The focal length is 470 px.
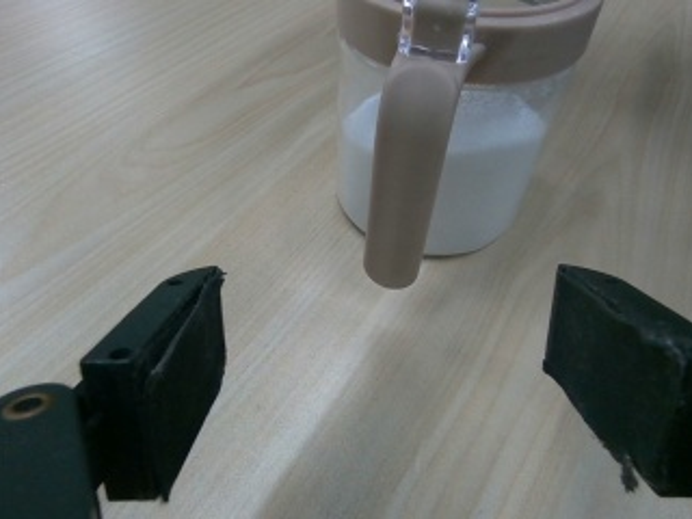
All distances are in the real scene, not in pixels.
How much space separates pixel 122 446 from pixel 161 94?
244 mm

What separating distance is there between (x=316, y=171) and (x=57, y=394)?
17.3 centimetres

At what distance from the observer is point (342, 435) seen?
14.4cm

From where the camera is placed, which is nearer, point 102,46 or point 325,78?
point 325,78

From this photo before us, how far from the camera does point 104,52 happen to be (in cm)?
29.6

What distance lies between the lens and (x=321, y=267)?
18.7 centimetres

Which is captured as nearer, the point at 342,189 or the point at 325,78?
the point at 342,189

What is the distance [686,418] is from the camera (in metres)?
0.064

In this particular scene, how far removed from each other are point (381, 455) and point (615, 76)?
0.278 meters

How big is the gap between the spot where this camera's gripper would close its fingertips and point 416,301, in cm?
6.6

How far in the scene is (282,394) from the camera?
15.3cm

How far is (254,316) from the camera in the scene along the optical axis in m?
0.171

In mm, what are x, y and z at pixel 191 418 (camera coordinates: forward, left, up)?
(81, 27, -28)

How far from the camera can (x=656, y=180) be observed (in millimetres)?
225

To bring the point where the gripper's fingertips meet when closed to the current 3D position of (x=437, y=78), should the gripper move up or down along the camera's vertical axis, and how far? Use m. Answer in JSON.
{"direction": "up", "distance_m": 0.050}

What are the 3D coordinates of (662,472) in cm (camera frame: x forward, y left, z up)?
(6.7, -4.6, -3.1)

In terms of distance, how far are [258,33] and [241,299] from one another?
0.726 ft

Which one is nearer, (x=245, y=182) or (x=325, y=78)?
(x=245, y=182)

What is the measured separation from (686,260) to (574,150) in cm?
7.8

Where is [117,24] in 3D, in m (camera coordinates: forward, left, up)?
(0.323, 0.157, 0.162)

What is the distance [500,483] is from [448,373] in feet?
0.120

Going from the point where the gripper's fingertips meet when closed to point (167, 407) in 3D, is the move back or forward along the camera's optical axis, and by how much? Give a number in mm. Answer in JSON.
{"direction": "back", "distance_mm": 41}

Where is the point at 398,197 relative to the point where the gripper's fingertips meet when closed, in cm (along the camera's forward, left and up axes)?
(1.4, -0.4, 2.4)

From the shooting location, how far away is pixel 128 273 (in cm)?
18.3

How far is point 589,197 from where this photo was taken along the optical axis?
21.6cm

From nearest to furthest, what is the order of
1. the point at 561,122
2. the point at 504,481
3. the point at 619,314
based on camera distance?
the point at 619,314, the point at 504,481, the point at 561,122

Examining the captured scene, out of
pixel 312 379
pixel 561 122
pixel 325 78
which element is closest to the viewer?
pixel 312 379
